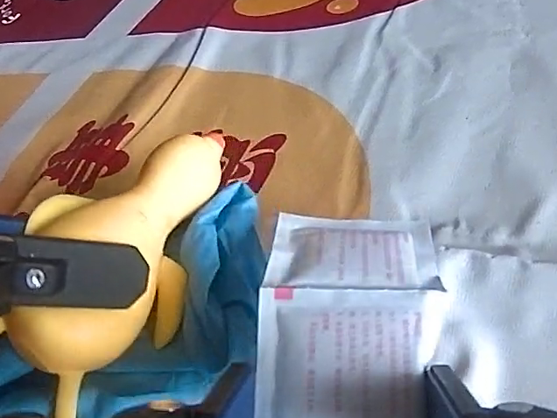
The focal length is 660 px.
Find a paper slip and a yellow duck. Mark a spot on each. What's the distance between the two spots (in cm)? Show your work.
Paper slip: pixel (349, 295), depth: about 15.1 cm
Yellow duck: pixel (67, 343), depth: about 17.2 cm
Offset in the image plane: about 8.1 cm
Depth offset = 17.2 - 15.1 = 2.1 cm
Distance = sqrt(offset in the image plane^2 + depth offset^2) = sqrt(8.1^2 + 2.1^2) = 8.4 cm
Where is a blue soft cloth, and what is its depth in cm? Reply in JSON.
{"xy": [218, 251], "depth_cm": 20.7}
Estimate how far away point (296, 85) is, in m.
0.325
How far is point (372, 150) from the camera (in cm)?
28.1
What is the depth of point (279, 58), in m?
0.346
